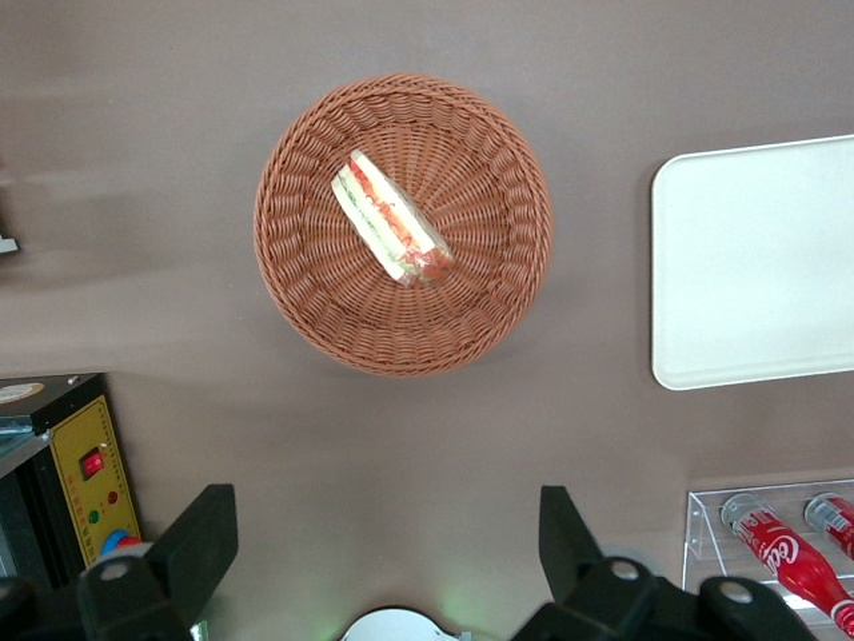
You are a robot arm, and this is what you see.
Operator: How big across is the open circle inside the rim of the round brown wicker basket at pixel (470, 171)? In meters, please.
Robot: 0.274
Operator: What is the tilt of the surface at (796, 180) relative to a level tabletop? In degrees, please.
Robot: 0
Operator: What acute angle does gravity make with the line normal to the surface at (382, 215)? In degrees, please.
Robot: 43
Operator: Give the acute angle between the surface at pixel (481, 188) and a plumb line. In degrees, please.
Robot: 86
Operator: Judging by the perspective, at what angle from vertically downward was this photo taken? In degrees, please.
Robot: 15
